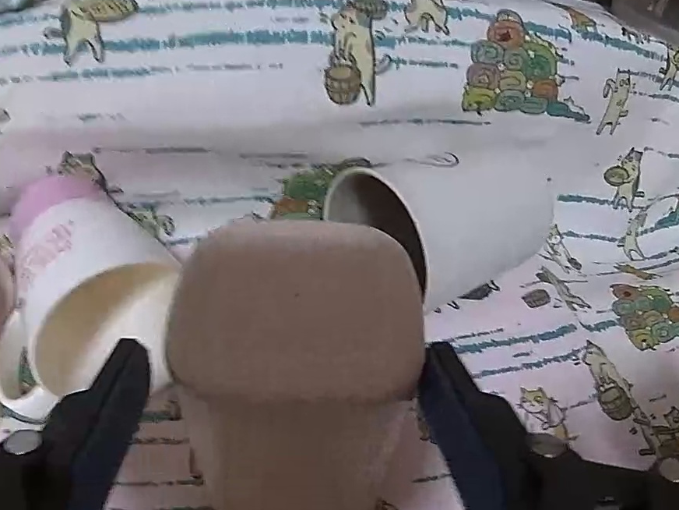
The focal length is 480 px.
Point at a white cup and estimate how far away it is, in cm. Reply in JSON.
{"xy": [446, 239], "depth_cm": 20.0}
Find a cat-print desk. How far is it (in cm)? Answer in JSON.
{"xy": [633, 185], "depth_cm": 31.1}
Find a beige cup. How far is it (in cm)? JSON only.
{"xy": [293, 324], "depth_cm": 11.3}
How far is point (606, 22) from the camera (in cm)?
24.5
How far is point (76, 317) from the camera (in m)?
0.23
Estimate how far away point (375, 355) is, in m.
0.11
